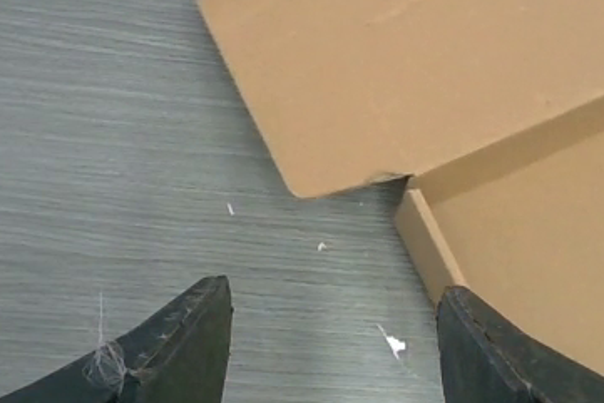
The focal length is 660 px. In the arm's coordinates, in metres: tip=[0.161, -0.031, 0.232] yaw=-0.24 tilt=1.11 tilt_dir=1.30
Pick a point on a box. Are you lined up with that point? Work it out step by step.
Box: at (546, 15)
Spot straight below the gripper: (308, 337)
Gap right in the image ≈ 0.126 m
Gap up in the image ≈ 0.171 m
Image right, in the arm's axes = (cos(yaw), sin(yaw)) = (cos(-0.24), sin(-0.24)) = (0.971, -0.238)
Image up, in the arm's axes = (-sin(yaw), cos(yaw)) = (0.238, 0.971)
Move = gap right × image right + gap up × image up = 0.126 × (0.971, -0.238) + 0.171 × (0.238, 0.971) = (0.163, 0.136) m
Target = tip + move = (0.161, -0.031) + (0.163, 0.136) = (0.324, 0.105) m
Length of the move = √(0.163² + 0.136²) = 0.212 m
Lined up (within 0.02 m)? 0.212 ≥ 0.02, so no
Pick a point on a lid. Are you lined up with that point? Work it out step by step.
Lid: at (415, 32)
Spot straight below the gripper: (308, 337)
Gap right in the image ≈ 0.055 m
Gap up in the image ≈ 0.160 m
Image right, in the arm's axes = (cos(yaw), sin(yaw)) = (cos(-0.24), sin(-0.24)) = (0.971, -0.238)
Image up, in the arm's axes = (-sin(yaw), cos(yaw)) = (0.238, 0.971)
Move = gap right × image right + gap up × image up = 0.055 × (0.971, -0.238) + 0.160 × (0.238, 0.971) = (0.091, 0.142) m
Target = tip + move = (0.161, -0.031) + (0.091, 0.142) = (0.252, 0.111) m
Length of the move = √(0.091² + 0.142²) = 0.169 m
Lined up (within 0.02 m)? 0.169 ≥ 0.02, so no
